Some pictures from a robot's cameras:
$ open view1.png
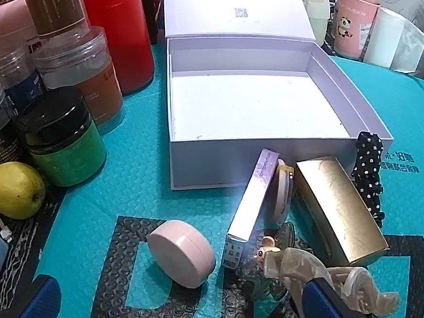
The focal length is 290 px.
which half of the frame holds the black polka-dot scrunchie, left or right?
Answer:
right
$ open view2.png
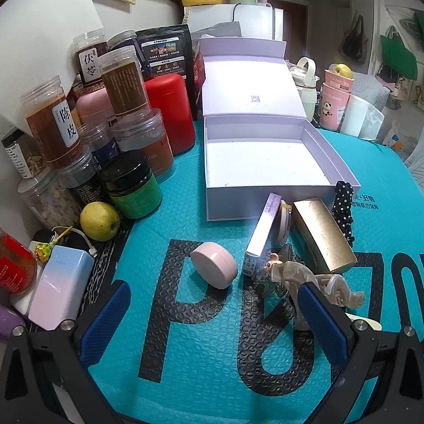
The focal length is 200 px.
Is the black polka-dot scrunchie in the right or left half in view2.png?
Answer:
right
